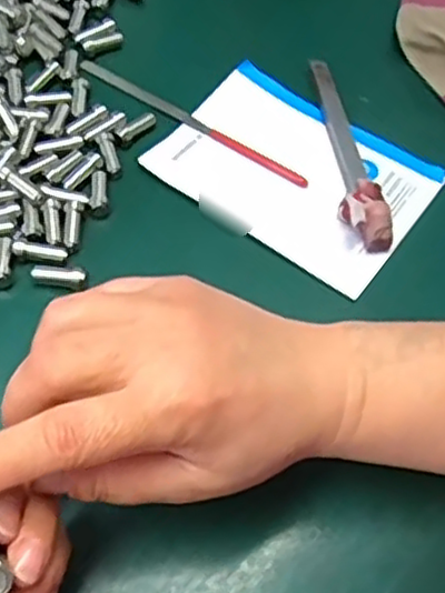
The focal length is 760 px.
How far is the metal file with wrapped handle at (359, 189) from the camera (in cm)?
42.0
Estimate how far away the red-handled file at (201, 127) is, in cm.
44.2
